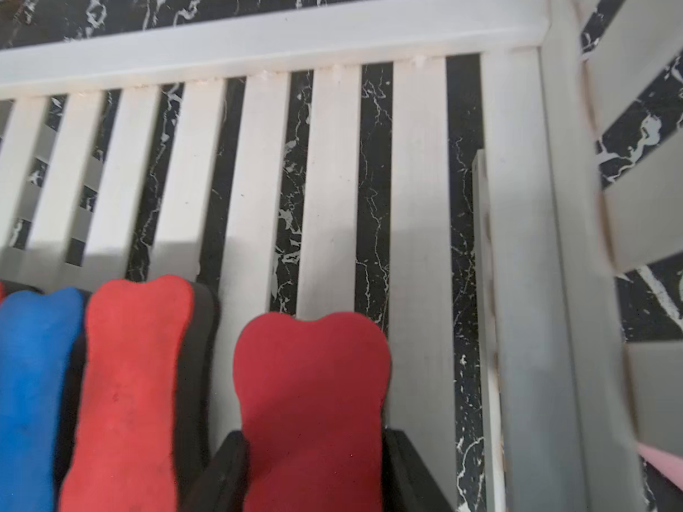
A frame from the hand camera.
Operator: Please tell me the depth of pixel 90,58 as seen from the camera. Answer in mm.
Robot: 169 mm
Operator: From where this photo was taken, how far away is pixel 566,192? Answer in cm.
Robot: 12.0 cm
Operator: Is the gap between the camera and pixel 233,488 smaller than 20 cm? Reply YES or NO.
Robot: YES
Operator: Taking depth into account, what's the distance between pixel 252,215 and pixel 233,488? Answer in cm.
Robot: 8.9 cm
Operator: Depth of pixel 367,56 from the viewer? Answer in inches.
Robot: 5.9 in
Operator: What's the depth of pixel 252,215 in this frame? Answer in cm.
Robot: 14.4 cm
